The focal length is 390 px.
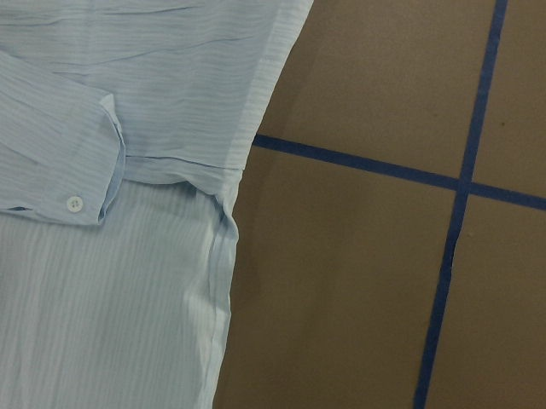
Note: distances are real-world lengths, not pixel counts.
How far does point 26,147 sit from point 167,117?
112 millimetres

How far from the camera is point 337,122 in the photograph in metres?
0.317

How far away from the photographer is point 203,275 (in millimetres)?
298

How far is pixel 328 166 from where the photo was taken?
314 mm

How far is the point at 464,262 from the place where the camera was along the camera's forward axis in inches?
12.23

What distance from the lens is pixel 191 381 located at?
0.293m

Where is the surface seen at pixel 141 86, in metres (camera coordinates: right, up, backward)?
(-0.105, 0.093, -0.313)

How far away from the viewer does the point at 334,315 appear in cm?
30.8

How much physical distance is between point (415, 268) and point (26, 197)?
30.9 cm

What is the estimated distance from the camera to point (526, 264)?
1.021 ft

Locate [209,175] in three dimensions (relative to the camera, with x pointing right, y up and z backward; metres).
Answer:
(-0.048, 0.021, -0.296)

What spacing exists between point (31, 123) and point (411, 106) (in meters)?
0.300

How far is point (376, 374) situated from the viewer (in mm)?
306

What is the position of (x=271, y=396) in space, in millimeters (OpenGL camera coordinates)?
(-2, -149, -304)

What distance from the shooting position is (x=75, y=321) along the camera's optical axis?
30.3 centimetres

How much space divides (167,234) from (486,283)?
253 mm

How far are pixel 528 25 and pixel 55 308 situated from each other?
442mm

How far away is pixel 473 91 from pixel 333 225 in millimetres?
158
